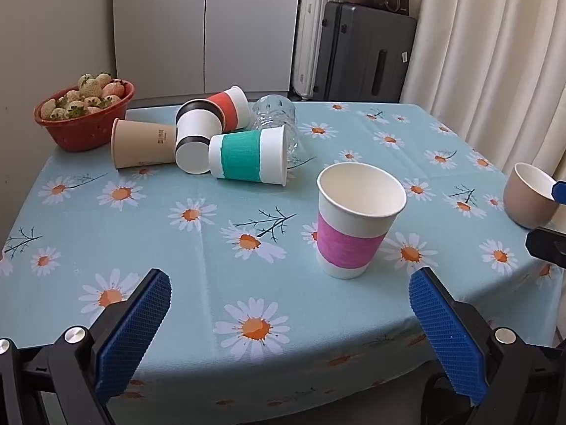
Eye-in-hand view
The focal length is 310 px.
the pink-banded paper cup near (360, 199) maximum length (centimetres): 10.3
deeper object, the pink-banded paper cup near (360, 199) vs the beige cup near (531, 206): beige cup
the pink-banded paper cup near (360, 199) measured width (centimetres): 6.3
